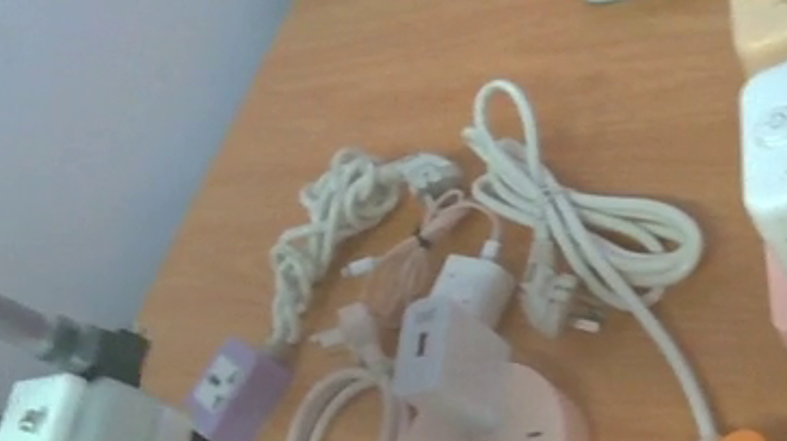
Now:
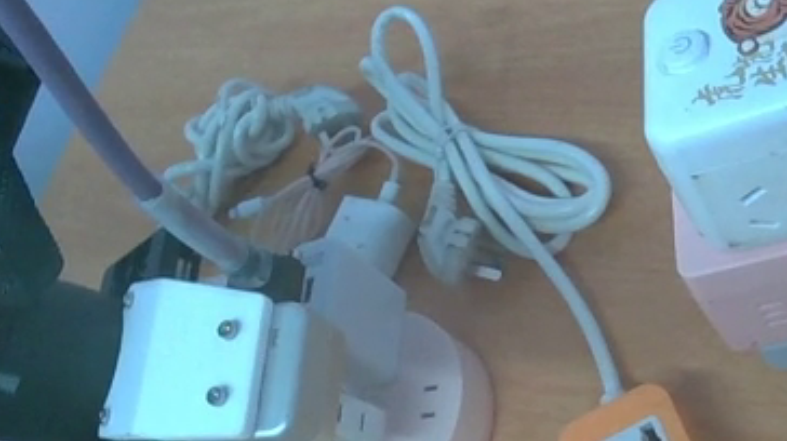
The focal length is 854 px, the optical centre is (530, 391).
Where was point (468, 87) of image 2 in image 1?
[563, 150]
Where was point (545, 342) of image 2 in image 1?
[642, 390]
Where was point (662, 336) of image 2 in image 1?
[756, 383]
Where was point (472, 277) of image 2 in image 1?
[572, 330]
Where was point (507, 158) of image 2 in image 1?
[602, 217]
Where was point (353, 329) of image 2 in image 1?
[463, 380]
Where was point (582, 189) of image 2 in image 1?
[675, 244]
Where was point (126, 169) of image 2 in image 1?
moved
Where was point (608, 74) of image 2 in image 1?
[697, 135]
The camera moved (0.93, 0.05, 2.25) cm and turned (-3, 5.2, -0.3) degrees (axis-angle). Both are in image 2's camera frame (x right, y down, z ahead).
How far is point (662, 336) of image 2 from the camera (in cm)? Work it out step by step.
Same point in image 1: (756, 383)
Lens distortion: small
Corrected for the turn = (756, 383) rotated by (3, -5.2, 0.3) degrees = (675, 340)
Parallax in x = 675 - 662 = 13 px
Pixels from centre = 675 - 530 = 145 px
Depth = (focal length × move right - pixels from centre × move ahead) / parallax = (854 × 0.93 - 145 × 2.25) / 13 = (794.22 - 326.25) / 13 = 467.97 / 13 = 36.0 cm
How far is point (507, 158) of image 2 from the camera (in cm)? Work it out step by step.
Same point in image 1: (602, 217)
Lens distortion: small
Corrected for the turn = (602, 217) rotated by (3, -5.2, 0.3) degrees = (526, 171)
Parallax in x = 526 - 507 = 19 px
Pixels from centre = 526 - 530 = -4 px
Depth = (focal length × move right - pixels from centre × move ahead) / parallax = (854 × 0.93 - (-4) × 2.25) / 19 = (794.22 - (-9)) / 19 = 803.22 / 19 = 42.3 cm
